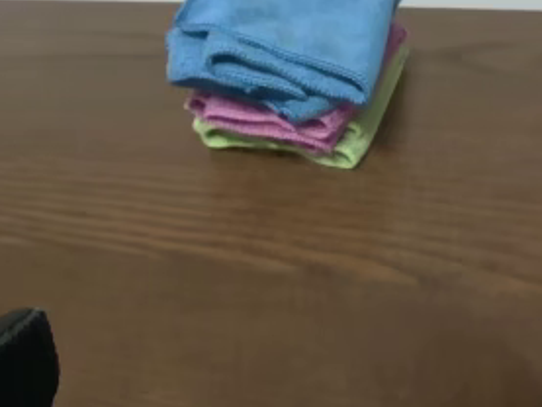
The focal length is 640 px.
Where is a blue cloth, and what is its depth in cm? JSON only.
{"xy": [278, 36], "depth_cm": 37.7}
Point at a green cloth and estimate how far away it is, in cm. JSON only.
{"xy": [351, 147], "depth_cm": 40.2}
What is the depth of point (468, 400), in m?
0.266
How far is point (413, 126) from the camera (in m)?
0.444
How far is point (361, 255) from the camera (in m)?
0.340
